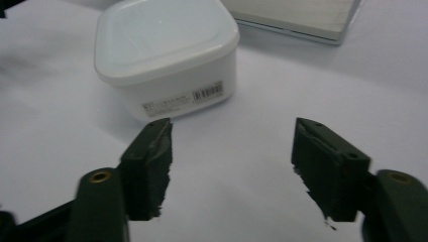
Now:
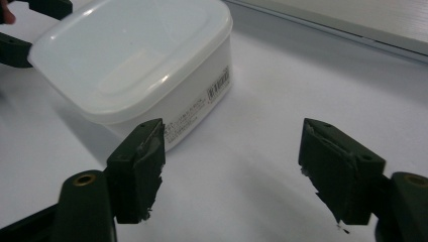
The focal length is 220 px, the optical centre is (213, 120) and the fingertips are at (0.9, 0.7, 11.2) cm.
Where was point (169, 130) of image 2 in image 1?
[149, 107]
